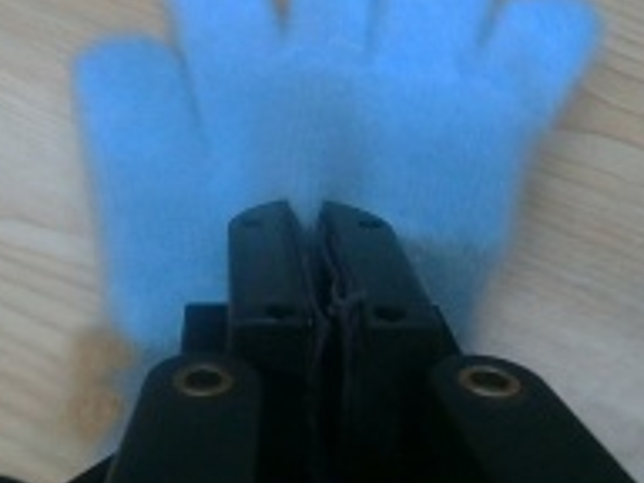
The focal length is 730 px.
Comparing how far pixel column 484, row 427 and pixel column 95, row 434 are from the camera, the nearer is pixel column 484, row 427.
Of pixel column 410, row 122 and pixel column 612, row 109, the one nearer the lens is pixel column 410, row 122.
The distance between the lens and pixel column 390, row 263 is 90 mm.
The estimated depth of pixel column 608, row 293 from the camera is 128 mm.
The camera is separated from pixel column 246, row 145 by 115 mm.
